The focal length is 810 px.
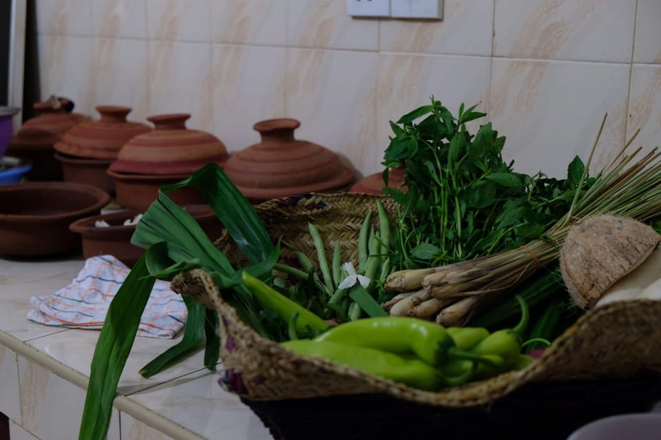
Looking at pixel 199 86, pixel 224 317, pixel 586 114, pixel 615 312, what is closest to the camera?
pixel 615 312

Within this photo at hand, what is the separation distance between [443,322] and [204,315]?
1.09 feet

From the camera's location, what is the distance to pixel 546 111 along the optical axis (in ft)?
4.15

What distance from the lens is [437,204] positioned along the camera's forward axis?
1.03m

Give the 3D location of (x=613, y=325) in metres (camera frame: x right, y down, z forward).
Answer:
(0.22, 0.08, 0.63)

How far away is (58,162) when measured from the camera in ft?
6.79

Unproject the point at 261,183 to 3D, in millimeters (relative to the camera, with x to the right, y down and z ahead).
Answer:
(-122, -65, 1437)

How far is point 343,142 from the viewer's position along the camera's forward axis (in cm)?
161

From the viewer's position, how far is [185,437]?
3.00 ft

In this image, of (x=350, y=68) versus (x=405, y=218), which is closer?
(x=405, y=218)

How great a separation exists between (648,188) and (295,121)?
710 mm

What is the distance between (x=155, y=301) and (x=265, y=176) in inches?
12.5

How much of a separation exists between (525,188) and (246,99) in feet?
2.87

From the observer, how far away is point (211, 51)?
6.01 feet

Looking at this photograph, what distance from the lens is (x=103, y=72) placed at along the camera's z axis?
217 cm

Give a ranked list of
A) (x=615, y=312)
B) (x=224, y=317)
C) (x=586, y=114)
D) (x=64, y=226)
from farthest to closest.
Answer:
1. (x=64, y=226)
2. (x=586, y=114)
3. (x=224, y=317)
4. (x=615, y=312)

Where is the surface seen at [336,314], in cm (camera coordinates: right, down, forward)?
(1, 12, 103)

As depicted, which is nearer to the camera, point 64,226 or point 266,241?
point 266,241

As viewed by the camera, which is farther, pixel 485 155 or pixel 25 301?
pixel 25 301

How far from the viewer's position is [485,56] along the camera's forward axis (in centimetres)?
133

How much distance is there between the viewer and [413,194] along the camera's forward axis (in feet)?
3.46

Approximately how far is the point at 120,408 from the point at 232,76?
0.97 metres
